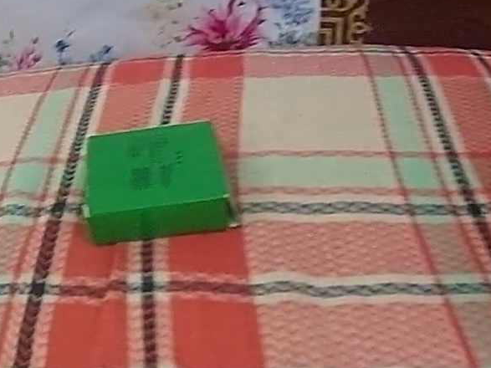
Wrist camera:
How wide does the green box measure in cm? Answer in JSON.
Answer:
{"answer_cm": 6.2}
